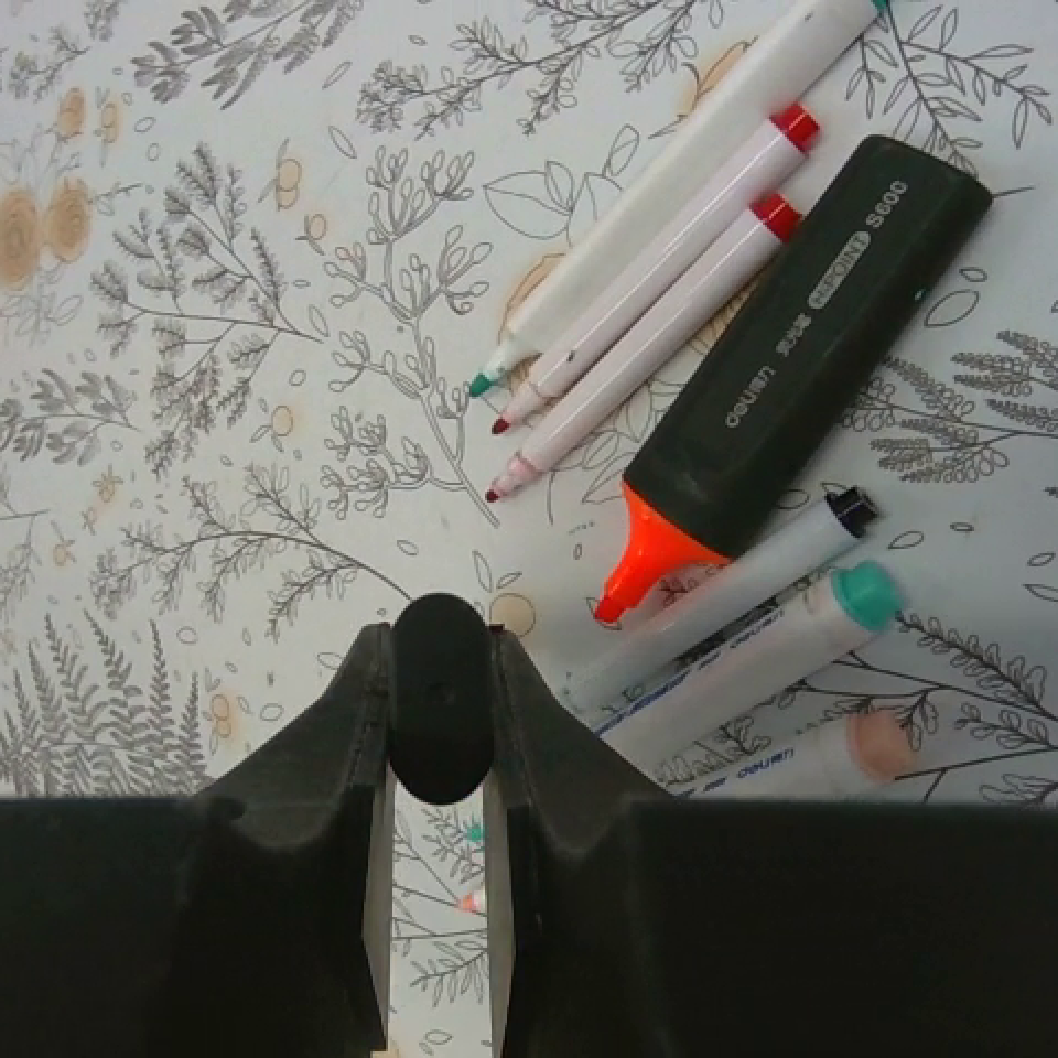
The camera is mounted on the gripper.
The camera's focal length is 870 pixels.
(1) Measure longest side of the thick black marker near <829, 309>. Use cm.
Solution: My estimate is 9.8 cm.
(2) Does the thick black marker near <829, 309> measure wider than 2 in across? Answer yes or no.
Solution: no
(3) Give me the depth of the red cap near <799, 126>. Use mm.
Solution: Somewhere near 153 mm.
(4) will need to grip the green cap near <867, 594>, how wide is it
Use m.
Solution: I'd say 0.012 m.
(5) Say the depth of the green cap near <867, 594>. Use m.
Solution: Maybe 0.149 m.
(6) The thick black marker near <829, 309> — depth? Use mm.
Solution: It's about 146 mm away.
